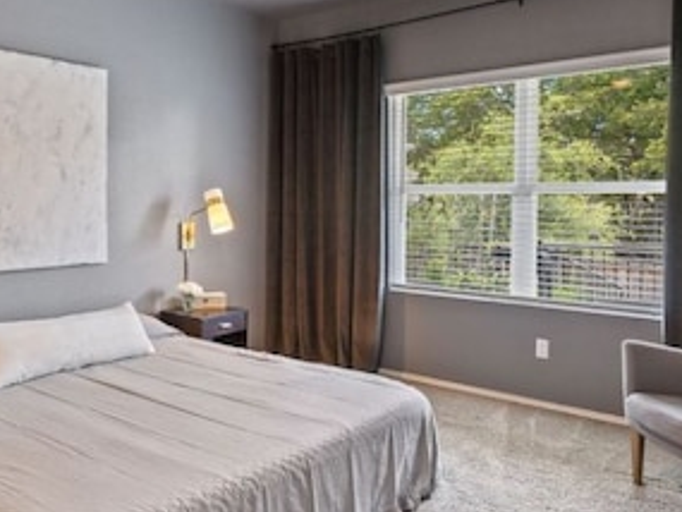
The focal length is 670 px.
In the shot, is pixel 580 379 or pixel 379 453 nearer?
pixel 379 453

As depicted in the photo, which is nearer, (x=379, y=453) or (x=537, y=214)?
(x=379, y=453)

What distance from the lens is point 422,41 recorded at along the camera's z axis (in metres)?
4.63

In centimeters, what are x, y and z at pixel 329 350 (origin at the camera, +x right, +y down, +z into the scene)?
(-12, 69, 500)

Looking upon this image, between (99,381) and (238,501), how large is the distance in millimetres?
1207

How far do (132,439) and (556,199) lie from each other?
10.1 ft

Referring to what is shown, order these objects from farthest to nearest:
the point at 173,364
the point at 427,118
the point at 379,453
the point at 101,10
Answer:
the point at 427,118 > the point at 101,10 > the point at 173,364 > the point at 379,453

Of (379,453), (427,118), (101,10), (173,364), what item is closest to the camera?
(379,453)

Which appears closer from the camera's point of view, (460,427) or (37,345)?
(37,345)

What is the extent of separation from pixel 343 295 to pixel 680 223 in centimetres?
212

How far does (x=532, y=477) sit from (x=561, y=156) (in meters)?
1.95

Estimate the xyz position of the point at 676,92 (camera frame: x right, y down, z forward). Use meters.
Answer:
(1.71, -0.87, 3.75)

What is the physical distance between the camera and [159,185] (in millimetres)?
4303

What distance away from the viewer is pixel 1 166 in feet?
10.8

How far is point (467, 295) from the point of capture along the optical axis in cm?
463

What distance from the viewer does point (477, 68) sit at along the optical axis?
4.43 m

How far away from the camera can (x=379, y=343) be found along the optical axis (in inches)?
191

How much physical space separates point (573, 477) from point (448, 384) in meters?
1.44

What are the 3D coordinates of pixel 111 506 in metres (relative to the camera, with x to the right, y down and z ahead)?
(-0.62, 0.67, 1.76)

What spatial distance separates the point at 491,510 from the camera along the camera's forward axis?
2.95 meters

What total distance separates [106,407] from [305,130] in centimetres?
297

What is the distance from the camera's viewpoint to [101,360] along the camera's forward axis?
3.18 meters

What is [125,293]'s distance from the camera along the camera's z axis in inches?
161
